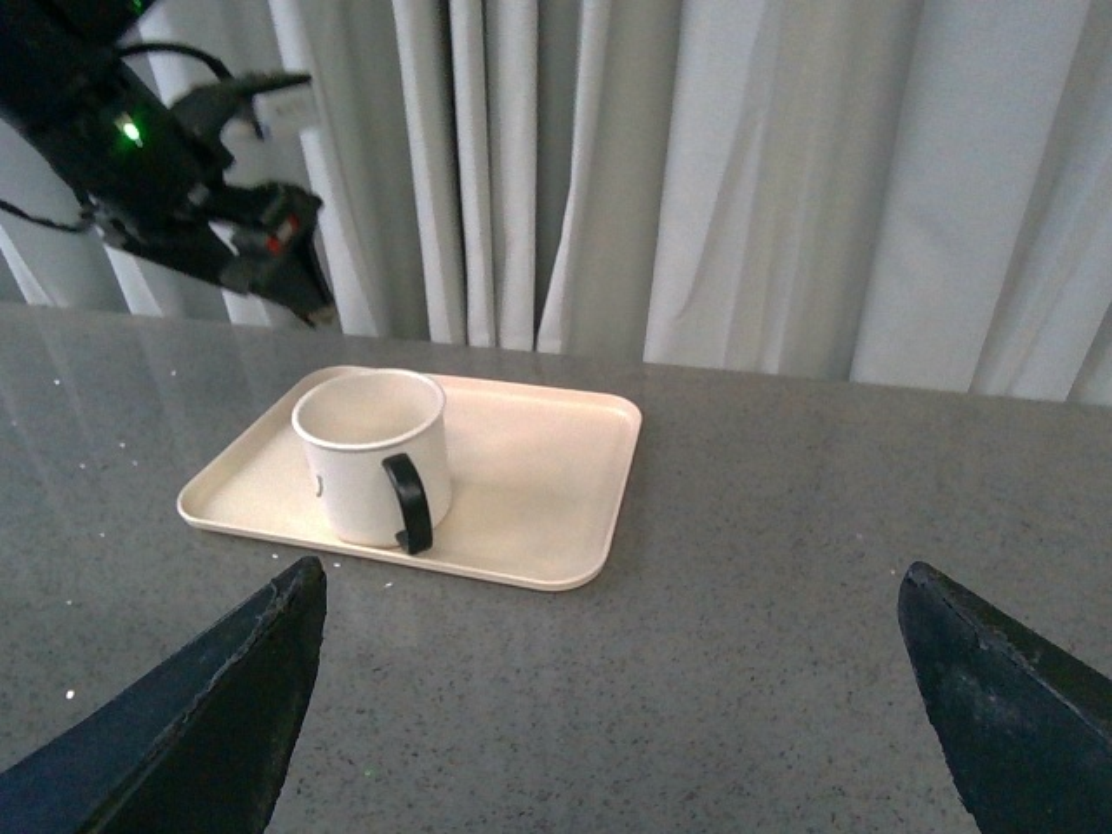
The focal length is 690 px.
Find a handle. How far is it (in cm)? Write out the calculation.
Position in the image: (414, 539)
Opposite edges: (399, 454), (418, 551)
Size in pixels = sqrt((418 - 399)**2 + (551 - 454)**2) = 99 px
Physical size ~ 5.9 cm
Distance from the camera = focal length * physical size / size in pixels = 690 * 5.9 / 99 = 41.1 cm
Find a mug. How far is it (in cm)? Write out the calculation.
Position in the image: (369, 426)
Opposite edges: (366, 371), (377, 544)
Size in pixels = sqrt((377 - 366)**2 + (544 - 371)**2) = 173 px
Physical size ~ 11.8 cm
Distance from the camera = focal length * physical size / size in pixels = 690 * 11.8 / 173 = 47.1 cm
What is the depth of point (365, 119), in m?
0.625
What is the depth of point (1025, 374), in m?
0.582
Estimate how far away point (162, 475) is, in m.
0.522
